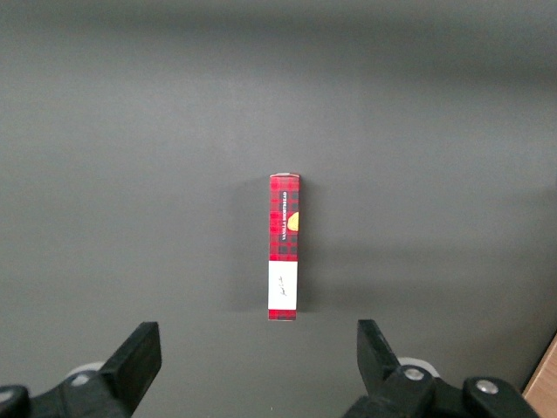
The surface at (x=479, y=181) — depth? 21.5 inches.
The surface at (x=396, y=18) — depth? 19.9 inches.
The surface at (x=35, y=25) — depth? 20.4 inches.
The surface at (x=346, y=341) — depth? 24.0 inches.
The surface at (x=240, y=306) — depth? 23.2 inches.
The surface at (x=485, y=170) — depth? 21.4 inches.
